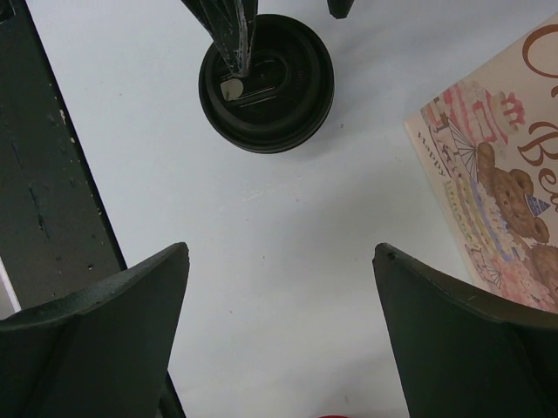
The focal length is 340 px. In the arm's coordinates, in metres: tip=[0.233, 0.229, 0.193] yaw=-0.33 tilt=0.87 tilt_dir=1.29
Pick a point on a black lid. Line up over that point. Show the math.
Black lid: at (268, 111)
Where the gripper would land: (295, 225)
Gap right in the picture: about -0.012 m
Gap up in the picture: about 0.077 m
Picture right, in the arm's axes = (cos(yaw), sin(yaw)) = (cos(-0.33), sin(-0.33)) = (0.946, -0.324)
Picture up, in the arm's axes = (-sin(yaw), cos(yaw)) = (0.324, 0.946)
Move = gap right * picture right + gap up * picture up = -0.012 * (0.946, -0.324) + 0.077 * (0.324, 0.946) = (0.014, 0.077) m
Target = tip + move = (0.233, 0.229) + (0.014, 0.077) = (0.247, 0.306) m
Length of the move = sqrt(0.014^2 + 0.077^2) = 0.078 m
Lined up before the move (within 0.02 m)? 0.078 >= 0.02, so no
